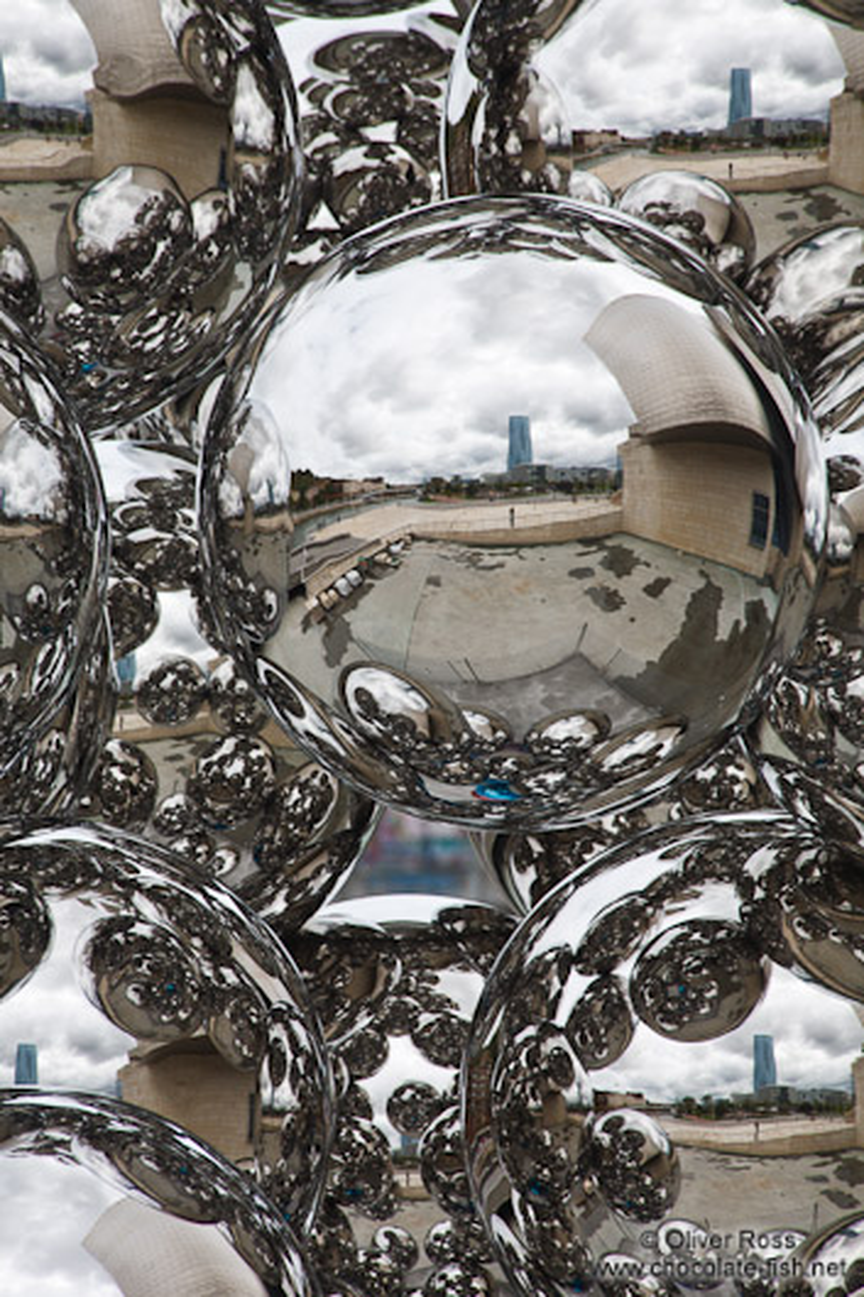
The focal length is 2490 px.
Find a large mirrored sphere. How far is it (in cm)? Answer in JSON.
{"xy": [510, 510], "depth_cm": 387.2}
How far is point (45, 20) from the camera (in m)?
4.17
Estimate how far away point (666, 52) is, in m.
4.34
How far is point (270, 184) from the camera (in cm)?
448.2
